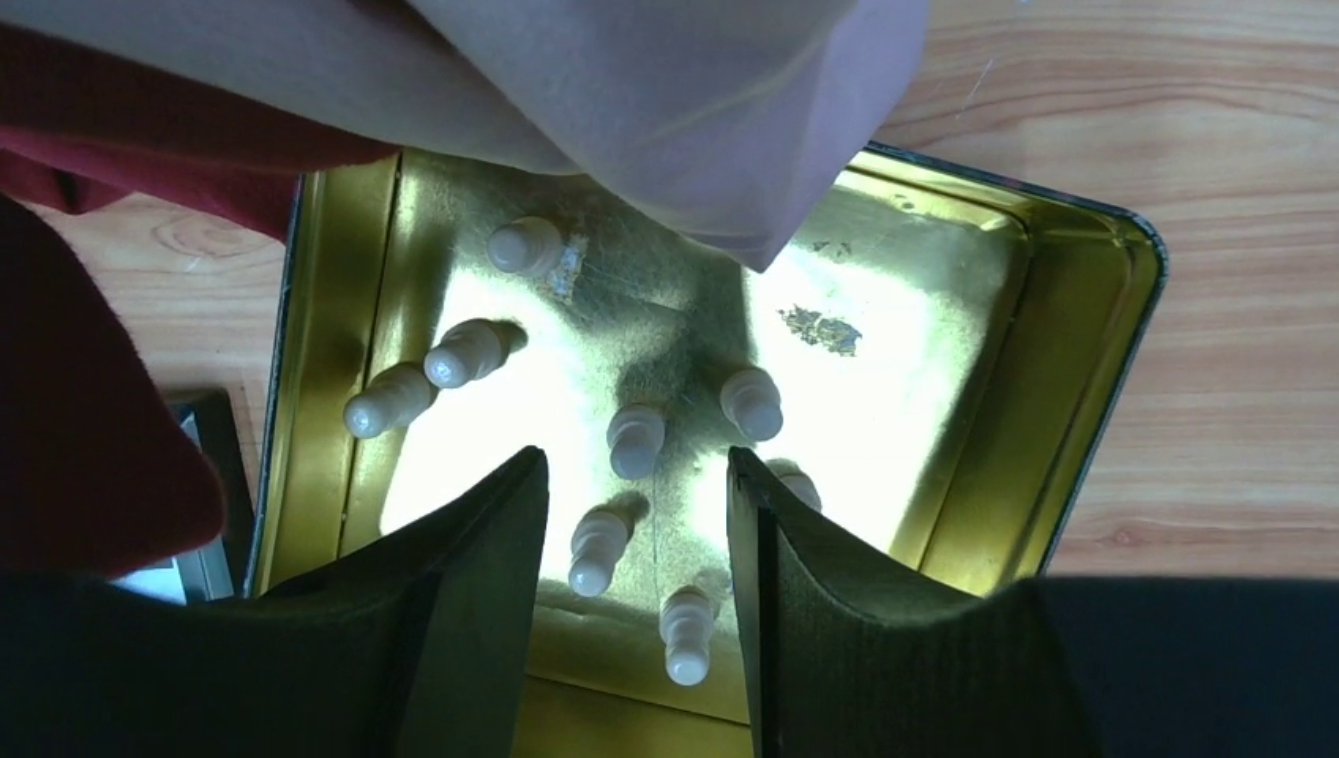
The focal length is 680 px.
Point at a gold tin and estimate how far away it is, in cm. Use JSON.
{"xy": [941, 319], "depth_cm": 18.6}
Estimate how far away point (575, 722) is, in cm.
20.2
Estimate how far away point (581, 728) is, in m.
0.201
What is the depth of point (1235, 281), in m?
0.185
